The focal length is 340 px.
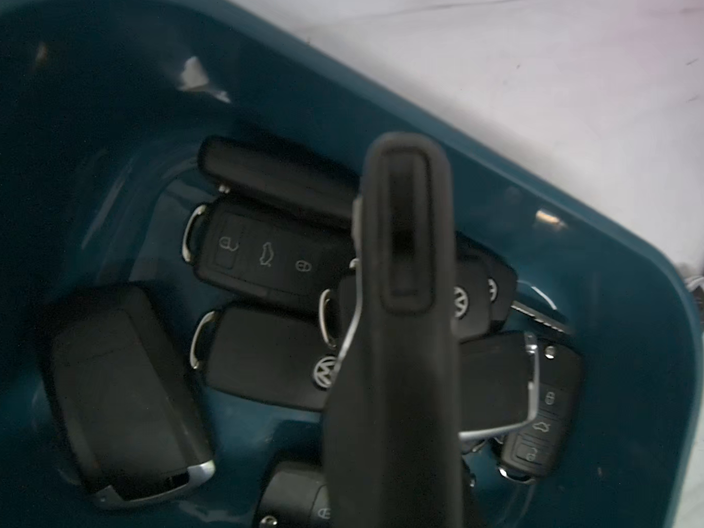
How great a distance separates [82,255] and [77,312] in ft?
0.068

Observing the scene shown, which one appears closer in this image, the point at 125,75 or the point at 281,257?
the point at 125,75

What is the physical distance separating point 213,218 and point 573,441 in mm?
186

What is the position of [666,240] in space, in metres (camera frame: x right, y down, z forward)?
(0.199, -0.014, 0.192)

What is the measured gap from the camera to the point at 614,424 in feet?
0.460

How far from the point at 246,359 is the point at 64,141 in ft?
0.264

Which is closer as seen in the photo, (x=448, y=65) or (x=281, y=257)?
(x=281, y=257)

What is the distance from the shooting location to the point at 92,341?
12.6 cm

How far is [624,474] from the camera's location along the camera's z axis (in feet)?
0.430

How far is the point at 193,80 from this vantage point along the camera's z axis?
113mm

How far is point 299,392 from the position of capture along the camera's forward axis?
13.4 centimetres

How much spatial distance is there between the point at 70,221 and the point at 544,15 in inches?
9.03

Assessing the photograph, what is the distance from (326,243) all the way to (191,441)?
0.267 feet

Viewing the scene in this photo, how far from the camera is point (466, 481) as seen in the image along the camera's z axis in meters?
0.074

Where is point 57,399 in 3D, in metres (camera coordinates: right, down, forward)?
(-0.092, 0.041, 0.125)

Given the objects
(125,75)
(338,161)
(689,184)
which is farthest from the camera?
(689,184)

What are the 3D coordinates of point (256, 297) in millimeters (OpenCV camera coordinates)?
(-34, 12, 133)

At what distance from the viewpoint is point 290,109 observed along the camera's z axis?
11.1 cm

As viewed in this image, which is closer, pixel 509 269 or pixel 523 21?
pixel 509 269

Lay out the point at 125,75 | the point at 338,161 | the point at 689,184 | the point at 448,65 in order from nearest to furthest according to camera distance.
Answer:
the point at 125,75 < the point at 338,161 < the point at 448,65 < the point at 689,184

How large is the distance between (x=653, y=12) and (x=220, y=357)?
0.294 metres

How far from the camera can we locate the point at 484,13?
0.551 ft

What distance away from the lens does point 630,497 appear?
0.413 ft
